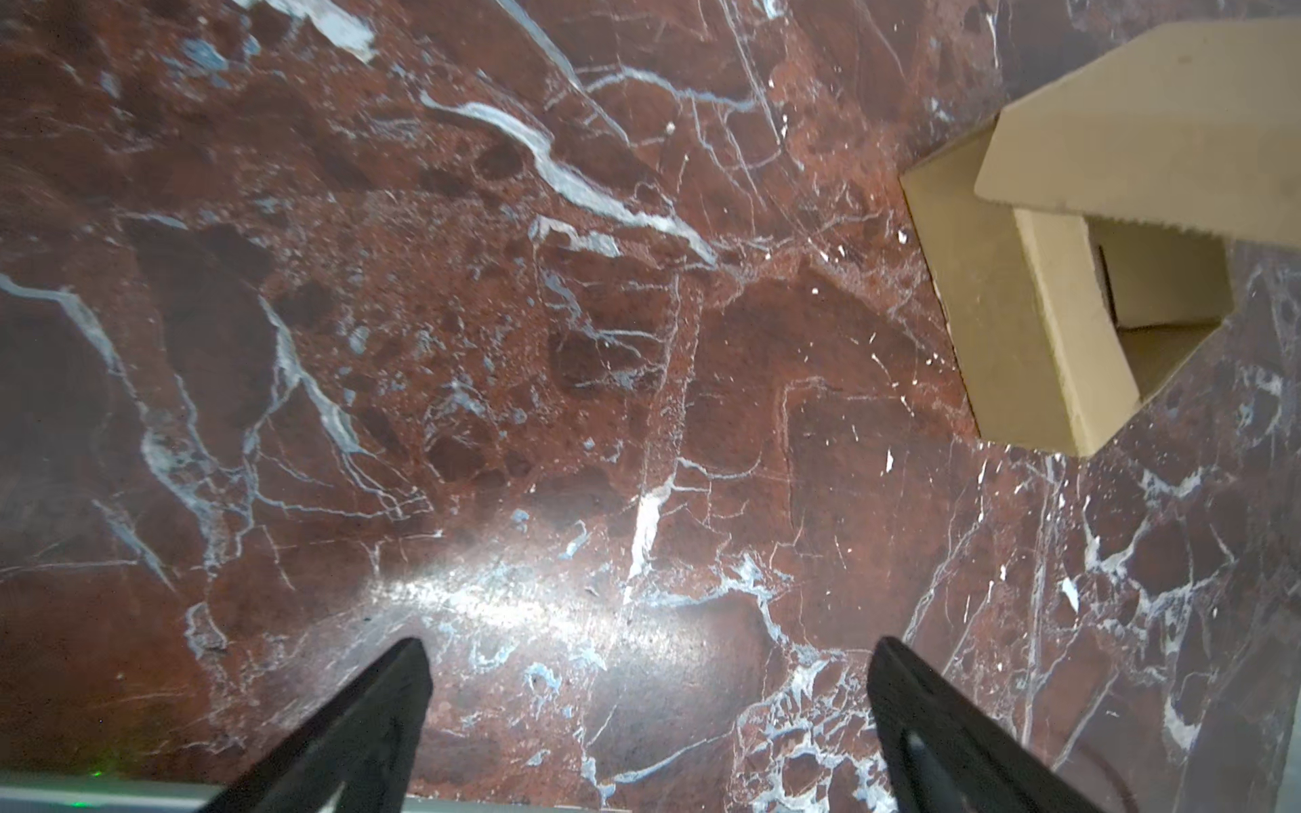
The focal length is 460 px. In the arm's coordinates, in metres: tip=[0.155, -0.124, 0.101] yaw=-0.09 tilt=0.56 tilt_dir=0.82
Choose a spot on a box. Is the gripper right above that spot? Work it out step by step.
Box: pixel (1077, 210)
Spot straight below the gripper: (556, 530)
Error right in the picture ≈ 0.190 m
Error up in the picture ≈ 0.119 m
Picture right, in the arm's axes = (cos(yaw), sin(yaw)) = (cos(-0.09), sin(-0.09)) = (0.996, -0.090)
Picture up, in the arm's axes = (-sin(yaw), cos(yaw)) = (0.090, 0.996)
Move = error right × picture right + error up × picture up = 0.190 × (0.996, -0.090) + 0.119 × (0.090, 0.996) = (0.200, 0.101) m
Goal = tip + move = (0.155, -0.124) + (0.200, 0.101) = (0.355, -0.023) m
Length of the move = √(0.200² + 0.101²) = 0.224 m
Lined up (within 0.02 m)? 0.224 ≥ 0.02, so no
